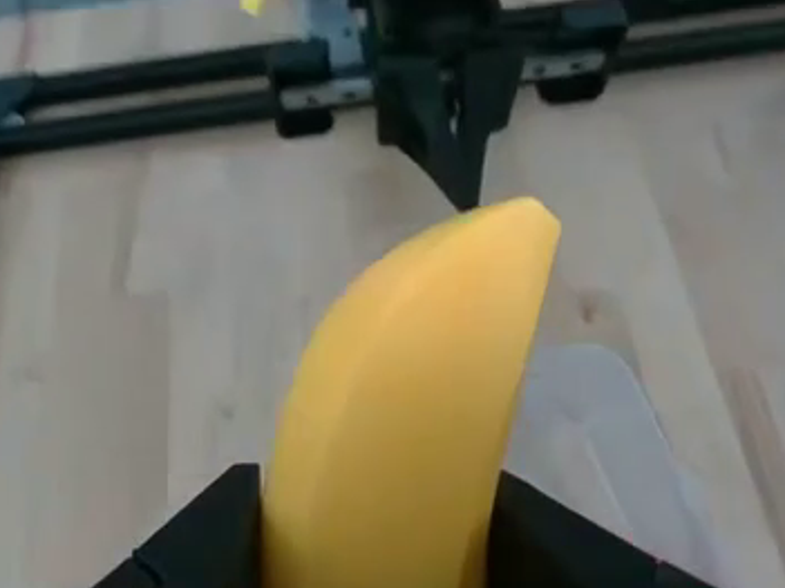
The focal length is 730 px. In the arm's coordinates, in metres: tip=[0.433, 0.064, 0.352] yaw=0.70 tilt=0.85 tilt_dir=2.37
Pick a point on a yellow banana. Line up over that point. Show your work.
Yellow banana: at (403, 488)
Going straight down, the gripper lands at: (383, 508)
Gap right in the picture ≈ 0.003 m
Gap up in the picture ≈ -0.006 m, after correcting for the viewing angle (in raw pixels, the point is above the landing spot)
Picture right, in the arm's axes = (cos(yaw), sin(yaw)) = (cos(0.70), sin(0.70)) = (0.765, 0.644)
Picture up, in the arm's axes = (-sin(yaw), cos(yaw)) = (-0.644, 0.765)
Move = gap right × picture right + gap up × picture up = 0.003 × (0.765, 0.644) + (-0.006) × (-0.644, 0.765) = (0.006, -0.003) m
Target = tip + move = (0.433, 0.064) + (0.006, -0.003) = (0.439, 0.061) m
Length of the move = √(0.006² + (-0.003)²) = 0.007 m
Lined up before the move (within 0.02 m)? 0.007 < 0.02, so yes
